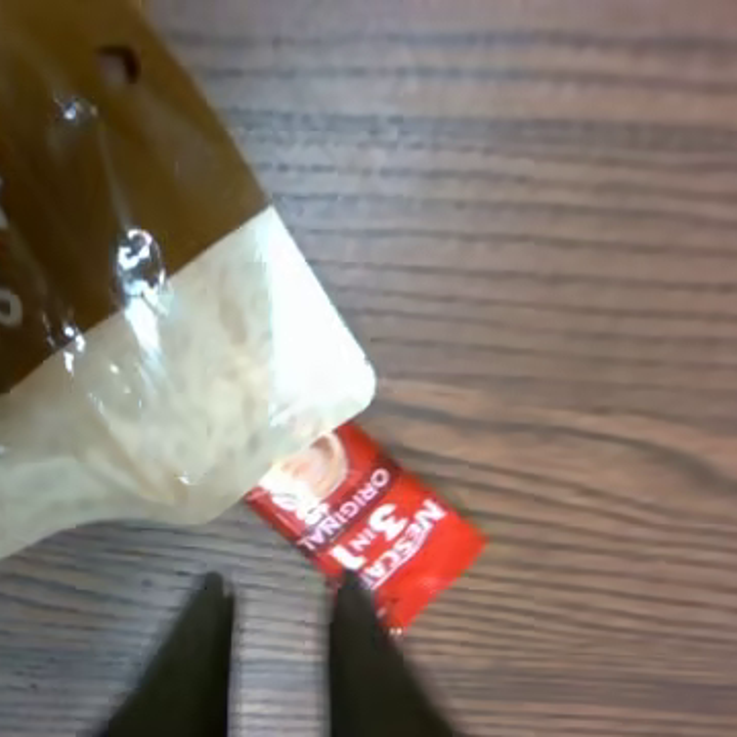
Width of the red packet please. [centimetres] A rough figure will do.
3 centimeters.
